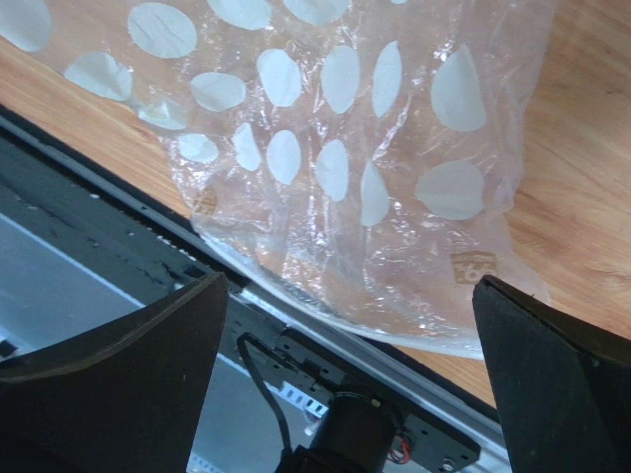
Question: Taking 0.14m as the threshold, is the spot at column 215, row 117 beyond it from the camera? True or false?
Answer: true

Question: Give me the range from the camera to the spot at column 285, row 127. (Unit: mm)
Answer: 247mm

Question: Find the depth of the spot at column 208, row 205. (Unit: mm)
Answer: 308mm

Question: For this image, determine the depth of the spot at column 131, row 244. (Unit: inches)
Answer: 16.1in

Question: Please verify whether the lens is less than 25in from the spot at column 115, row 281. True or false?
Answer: true

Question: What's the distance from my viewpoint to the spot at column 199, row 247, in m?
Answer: 0.379m

